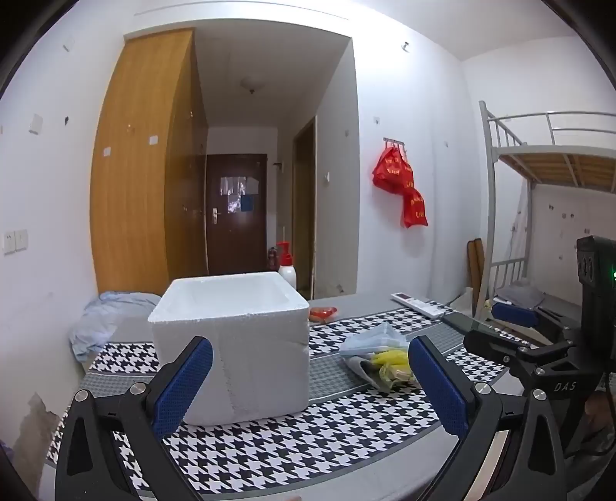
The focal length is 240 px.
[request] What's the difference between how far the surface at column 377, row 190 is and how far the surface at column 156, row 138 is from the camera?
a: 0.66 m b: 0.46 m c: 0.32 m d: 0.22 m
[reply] b: 0.46 m
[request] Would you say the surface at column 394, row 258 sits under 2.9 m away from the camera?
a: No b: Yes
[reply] b: Yes
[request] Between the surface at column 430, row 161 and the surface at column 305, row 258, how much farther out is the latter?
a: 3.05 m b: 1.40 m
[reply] b: 1.40 m
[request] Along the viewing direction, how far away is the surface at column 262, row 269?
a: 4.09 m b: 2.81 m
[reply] a: 4.09 m
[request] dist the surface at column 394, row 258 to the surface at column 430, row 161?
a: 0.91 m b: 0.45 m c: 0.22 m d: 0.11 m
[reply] a: 0.91 m
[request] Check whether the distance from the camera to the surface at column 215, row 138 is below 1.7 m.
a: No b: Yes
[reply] a: No
